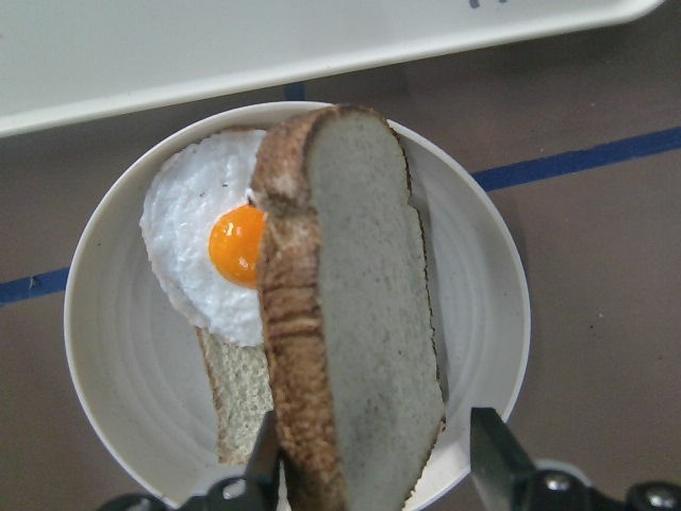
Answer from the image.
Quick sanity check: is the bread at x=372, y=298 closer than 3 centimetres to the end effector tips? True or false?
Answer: False.
